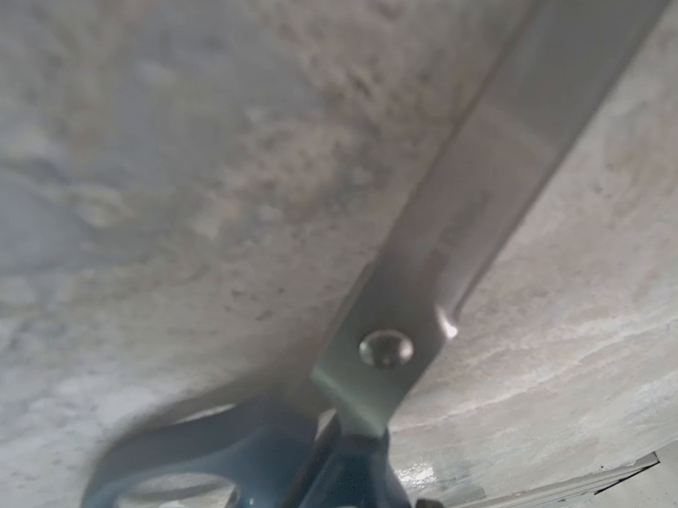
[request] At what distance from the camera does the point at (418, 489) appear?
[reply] 6.8 in
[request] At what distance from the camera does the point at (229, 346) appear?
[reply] 2.5 in
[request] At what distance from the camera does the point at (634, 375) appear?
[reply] 5.3 in
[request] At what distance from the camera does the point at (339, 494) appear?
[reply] 3.1 in
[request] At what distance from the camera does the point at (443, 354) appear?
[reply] 3.3 in
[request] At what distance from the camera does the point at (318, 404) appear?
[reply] 3.0 in
